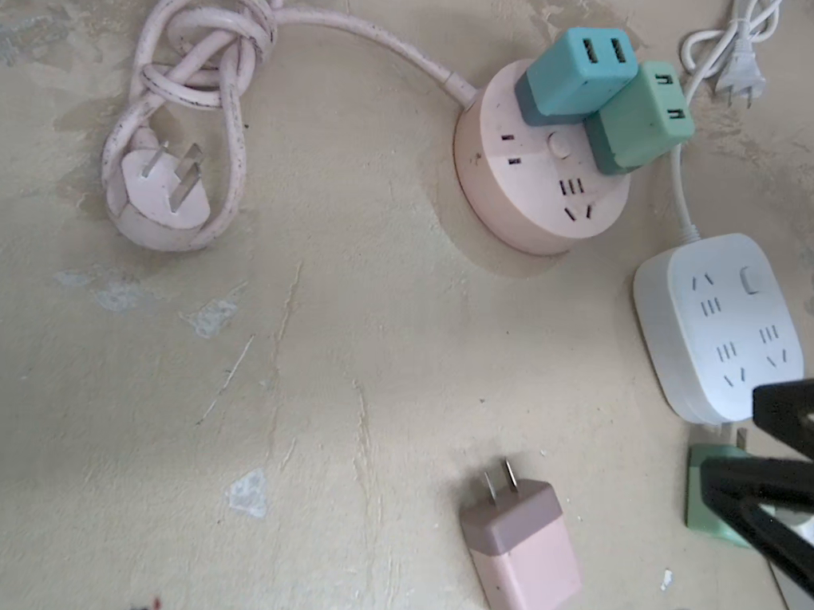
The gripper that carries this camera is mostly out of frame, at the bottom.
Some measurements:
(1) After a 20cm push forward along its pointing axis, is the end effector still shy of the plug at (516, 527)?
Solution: no
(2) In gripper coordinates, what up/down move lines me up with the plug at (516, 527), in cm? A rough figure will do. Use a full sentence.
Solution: In the gripper frame, the vertical correction needed to align with the plug at (516, 527) is 11cm down.
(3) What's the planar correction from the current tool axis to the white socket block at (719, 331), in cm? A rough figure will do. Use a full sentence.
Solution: In the gripper's own frame, pointing the fingers straight at the white socket block at (719, 331) calls for a shift of 18cm right and 8cm down.
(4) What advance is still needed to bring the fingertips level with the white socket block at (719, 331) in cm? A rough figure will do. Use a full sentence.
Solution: Measured along the approach axis, the fingertips are short of the white socket block at (719, 331) by 20cm.
